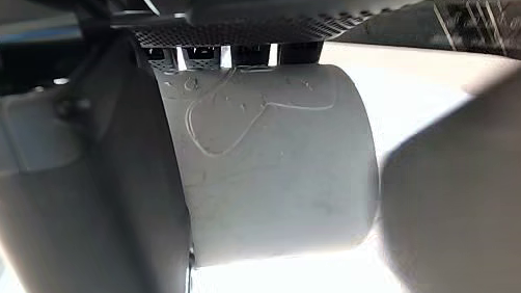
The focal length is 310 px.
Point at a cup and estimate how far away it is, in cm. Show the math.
Pixel: (270, 166)
Endpoints: (261, 69), (284, 255)
Size in the image = √((284 − 261)² + (255 − 69)²) = 187 px
Actual size ≈ 5.4 cm
Depth = focal length × actual size ÷ size in the image = 310 × 5.4 ÷ 187 = 9.0 cm
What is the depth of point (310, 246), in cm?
8.8
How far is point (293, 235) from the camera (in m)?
0.087
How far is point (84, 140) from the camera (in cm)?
4.4
